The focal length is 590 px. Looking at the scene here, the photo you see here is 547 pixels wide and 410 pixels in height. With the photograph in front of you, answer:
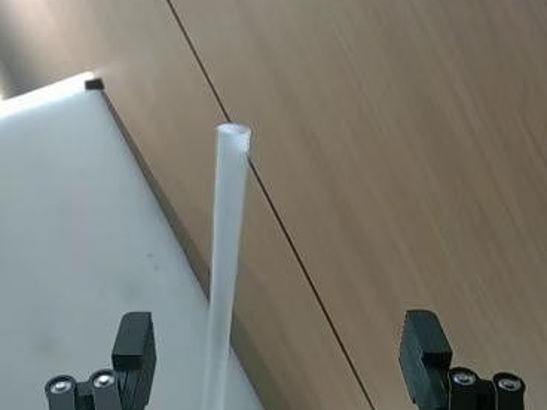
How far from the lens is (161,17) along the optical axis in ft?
2.308

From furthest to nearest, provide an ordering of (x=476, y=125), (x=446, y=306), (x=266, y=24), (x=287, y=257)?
(x=287, y=257) → (x=266, y=24) → (x=446, y=306) → (x=476, y=125)

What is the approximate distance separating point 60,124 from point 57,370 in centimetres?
41.4

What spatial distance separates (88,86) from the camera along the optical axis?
1.031 meters

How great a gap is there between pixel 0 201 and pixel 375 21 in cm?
73.9

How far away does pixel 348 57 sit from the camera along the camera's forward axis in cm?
43.2

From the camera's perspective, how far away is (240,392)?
99.0 centimetres

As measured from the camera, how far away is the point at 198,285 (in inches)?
40.47

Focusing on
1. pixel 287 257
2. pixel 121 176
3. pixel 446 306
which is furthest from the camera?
pixel 121 176

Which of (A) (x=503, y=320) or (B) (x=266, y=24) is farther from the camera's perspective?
(B) (x=266, y=24)

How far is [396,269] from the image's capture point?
1.618 ft

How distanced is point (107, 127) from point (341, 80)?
0.668m

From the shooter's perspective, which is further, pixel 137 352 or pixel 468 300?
pixel 468 300

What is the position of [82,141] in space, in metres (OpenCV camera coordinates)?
(-0.329, -0.108, 0.999)

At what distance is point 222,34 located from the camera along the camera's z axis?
588 millimetres

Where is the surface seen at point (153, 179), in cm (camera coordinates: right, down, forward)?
(-20.8, -4.4, 101.1)

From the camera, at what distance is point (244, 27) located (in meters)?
0.543

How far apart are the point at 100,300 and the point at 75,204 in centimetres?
16.8

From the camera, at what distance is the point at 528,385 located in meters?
0.415

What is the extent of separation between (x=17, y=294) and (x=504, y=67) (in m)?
0.811

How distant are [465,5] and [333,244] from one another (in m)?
0.281

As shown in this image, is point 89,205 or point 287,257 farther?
point 89,205

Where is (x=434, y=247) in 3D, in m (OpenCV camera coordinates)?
(0.119, 0.032, 0.438)
